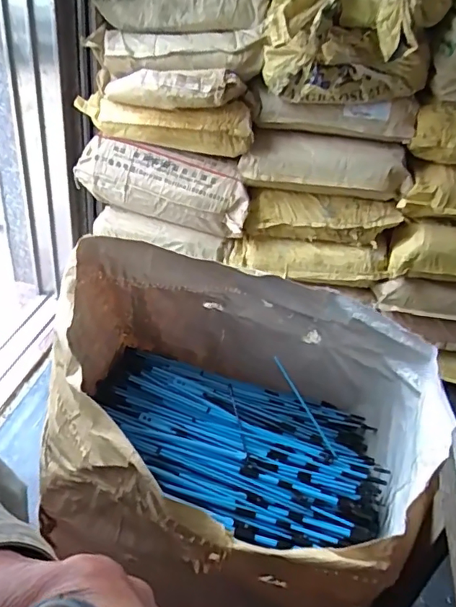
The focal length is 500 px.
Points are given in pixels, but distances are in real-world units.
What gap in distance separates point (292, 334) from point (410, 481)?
216mm

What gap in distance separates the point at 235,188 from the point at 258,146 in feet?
0.38

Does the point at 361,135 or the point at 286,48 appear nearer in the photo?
the point at 286,48

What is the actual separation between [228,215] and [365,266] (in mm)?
383

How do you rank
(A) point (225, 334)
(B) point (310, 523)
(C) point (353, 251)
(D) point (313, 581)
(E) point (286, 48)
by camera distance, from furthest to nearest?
1. (C) point (353, 251)
2. (E) point (286, 48)
3. (A) point (225, 334)
4. (B) point (310, 523)
5. (D) point (313, 581)

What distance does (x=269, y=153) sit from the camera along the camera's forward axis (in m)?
1.22

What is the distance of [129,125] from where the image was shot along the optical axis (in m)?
1.20

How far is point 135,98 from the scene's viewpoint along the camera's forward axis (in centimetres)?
115.2

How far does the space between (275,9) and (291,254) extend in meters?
0.59

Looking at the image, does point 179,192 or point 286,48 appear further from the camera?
point 179,192

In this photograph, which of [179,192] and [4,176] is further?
[4,176]

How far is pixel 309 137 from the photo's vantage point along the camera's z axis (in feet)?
4.05

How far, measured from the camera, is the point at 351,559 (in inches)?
15.26

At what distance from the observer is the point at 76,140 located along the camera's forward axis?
126.7cm

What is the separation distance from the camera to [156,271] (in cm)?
61.4

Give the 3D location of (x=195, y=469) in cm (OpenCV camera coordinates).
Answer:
(-3.5, 17.7, 53.9)

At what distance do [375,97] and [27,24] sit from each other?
2.706 feet

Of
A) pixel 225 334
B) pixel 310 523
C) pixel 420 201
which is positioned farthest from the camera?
pixel 420 201

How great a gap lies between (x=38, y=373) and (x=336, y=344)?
3.233ft

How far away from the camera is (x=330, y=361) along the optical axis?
661 millimetres

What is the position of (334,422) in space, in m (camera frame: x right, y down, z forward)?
(0.142, 0.160, 0.684)

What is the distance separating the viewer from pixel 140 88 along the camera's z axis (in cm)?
111.7

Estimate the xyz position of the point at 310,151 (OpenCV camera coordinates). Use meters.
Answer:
(0.194, -0.360, 1.171)
